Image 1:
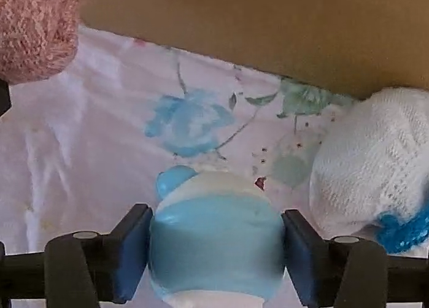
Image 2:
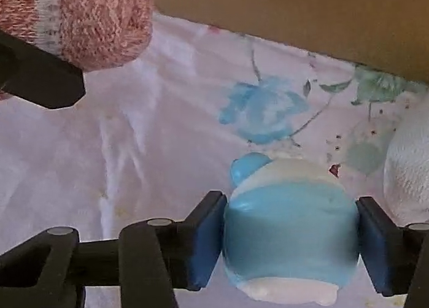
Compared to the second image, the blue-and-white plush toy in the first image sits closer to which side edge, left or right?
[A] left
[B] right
A
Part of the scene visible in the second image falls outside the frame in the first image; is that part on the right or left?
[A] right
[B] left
B
